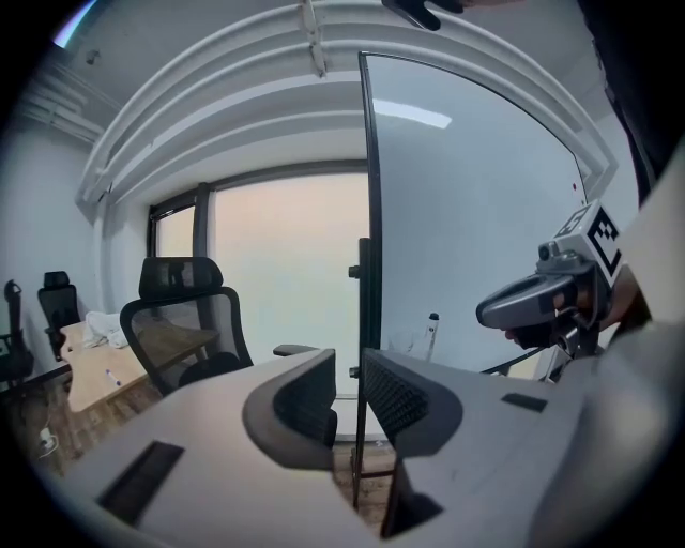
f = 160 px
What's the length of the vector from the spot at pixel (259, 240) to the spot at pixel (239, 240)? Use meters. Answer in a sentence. Between the spot at pixel (259, 240) and the spot at pixel (239, 240), the distance is 0.180 meters.
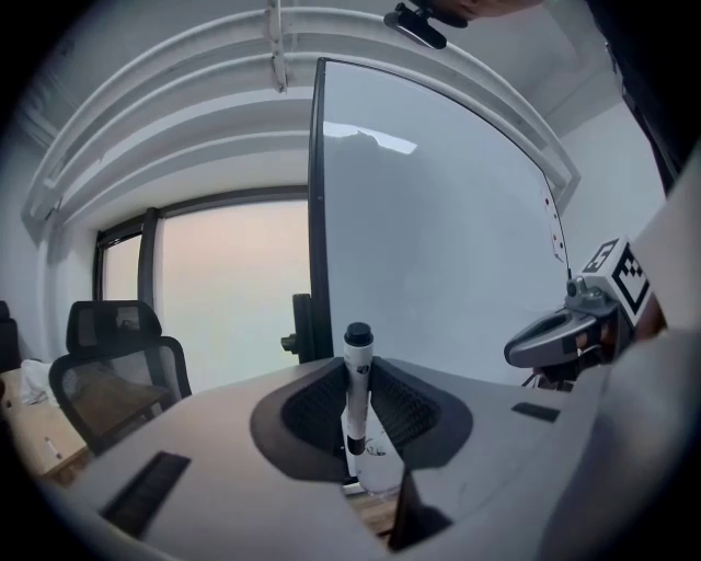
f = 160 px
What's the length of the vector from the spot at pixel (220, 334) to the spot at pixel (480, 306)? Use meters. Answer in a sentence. Between the spot at pixel (220, 334) and the spot at pixel (480, 306), the distance is 1.188 meters.
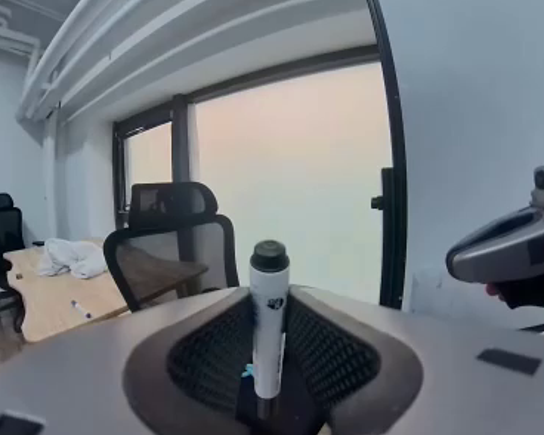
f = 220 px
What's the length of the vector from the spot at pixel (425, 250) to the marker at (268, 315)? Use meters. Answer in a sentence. Between the spot at pixel (425, 250) and the marker at (268, 315), the distance is 0.351 meters.
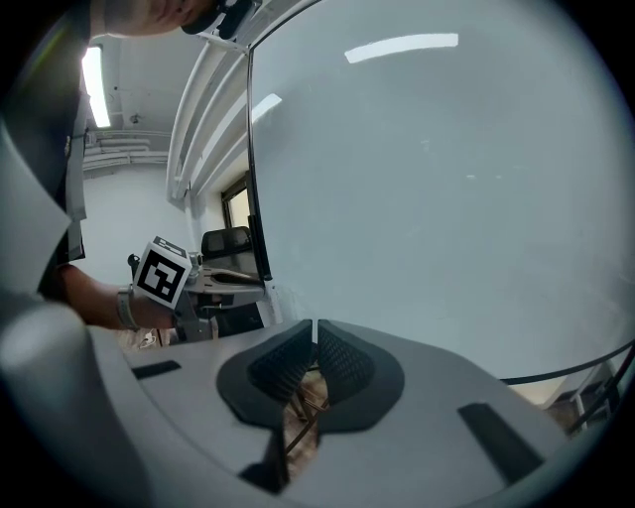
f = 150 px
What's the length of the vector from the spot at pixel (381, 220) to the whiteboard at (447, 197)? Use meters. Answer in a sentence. Between the spot at pixel (381, 220) and the whiteboard at (447, 197), the distance is 0.087 meters.
